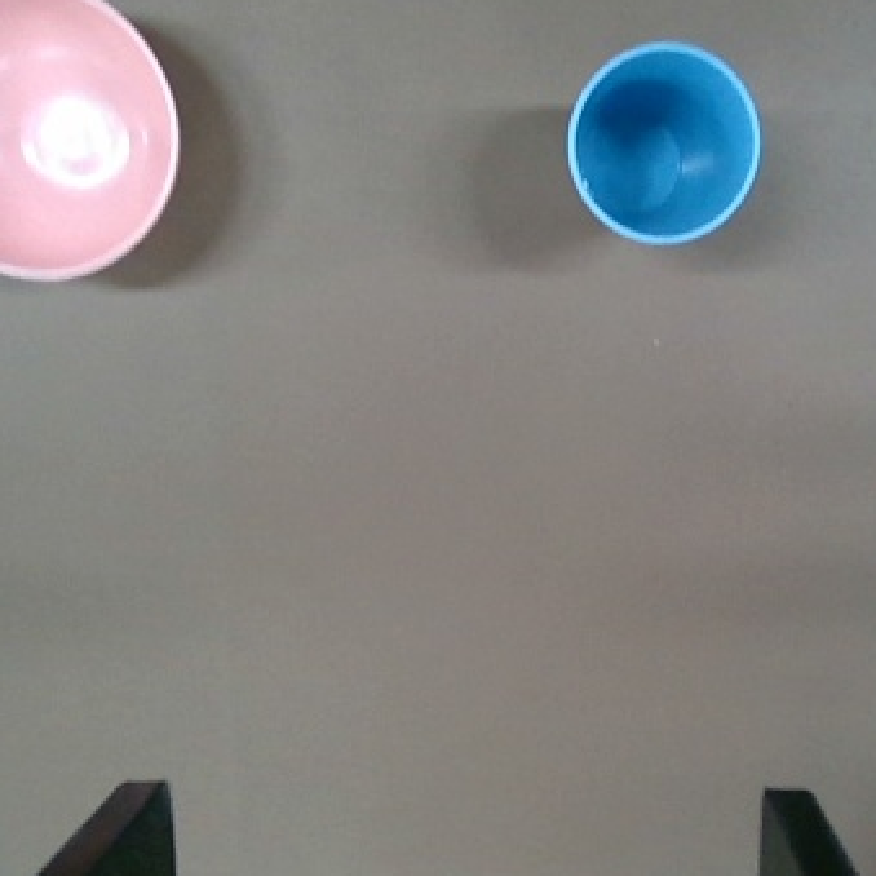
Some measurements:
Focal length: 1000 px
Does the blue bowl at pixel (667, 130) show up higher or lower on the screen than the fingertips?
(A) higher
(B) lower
A
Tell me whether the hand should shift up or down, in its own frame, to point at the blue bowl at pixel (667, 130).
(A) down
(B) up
B
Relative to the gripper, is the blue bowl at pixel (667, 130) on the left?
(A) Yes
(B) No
B
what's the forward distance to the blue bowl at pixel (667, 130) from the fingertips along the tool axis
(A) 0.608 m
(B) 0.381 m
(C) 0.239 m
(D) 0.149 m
B
